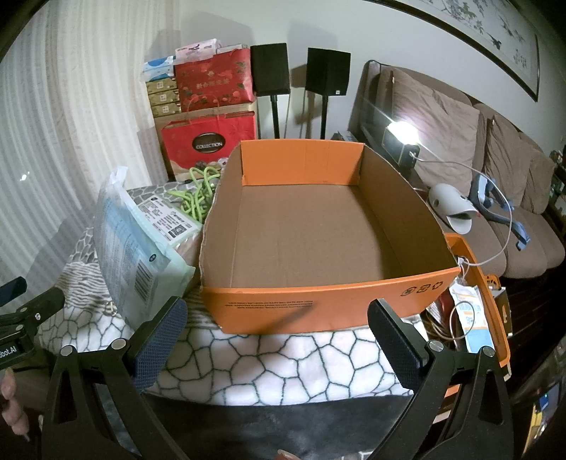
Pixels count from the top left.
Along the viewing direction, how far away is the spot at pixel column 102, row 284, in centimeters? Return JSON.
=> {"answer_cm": 25.3}
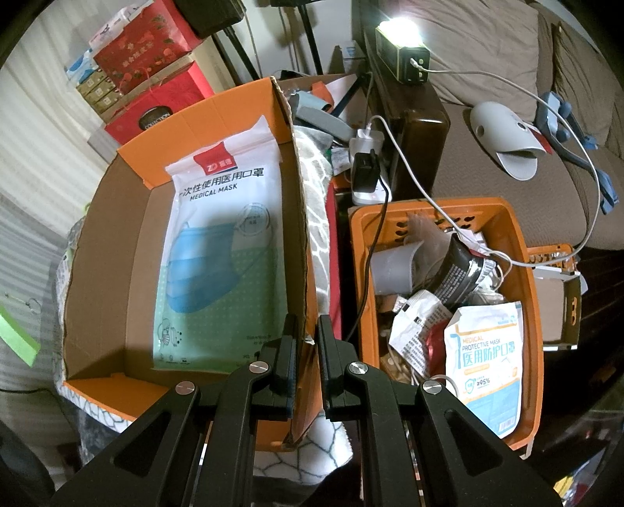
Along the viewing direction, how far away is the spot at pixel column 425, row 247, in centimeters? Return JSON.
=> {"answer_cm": 26.8}
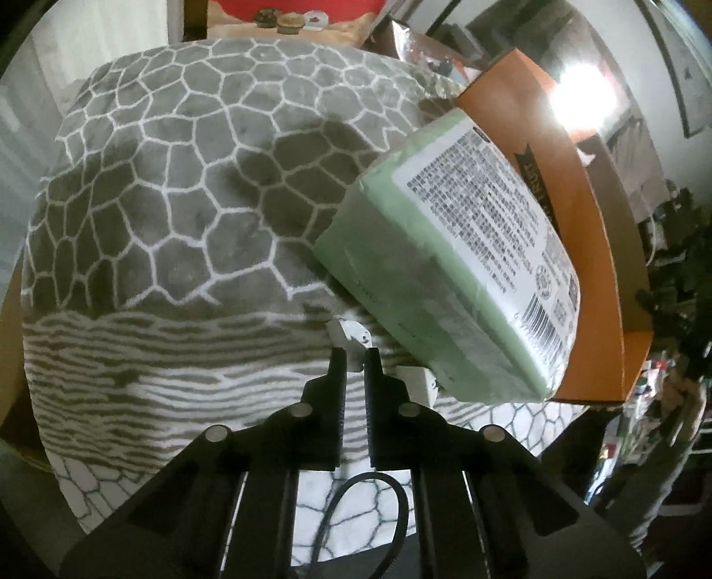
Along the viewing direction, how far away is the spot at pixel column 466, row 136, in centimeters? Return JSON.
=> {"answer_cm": 9.7}
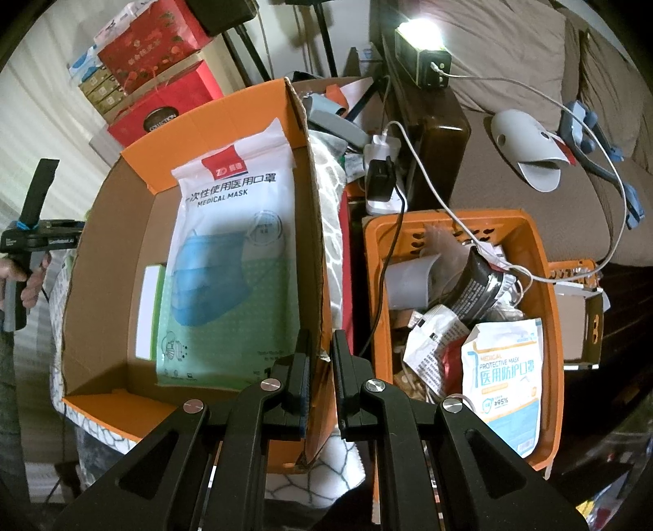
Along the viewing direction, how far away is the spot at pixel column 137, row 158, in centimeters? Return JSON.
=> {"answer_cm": 23.4}
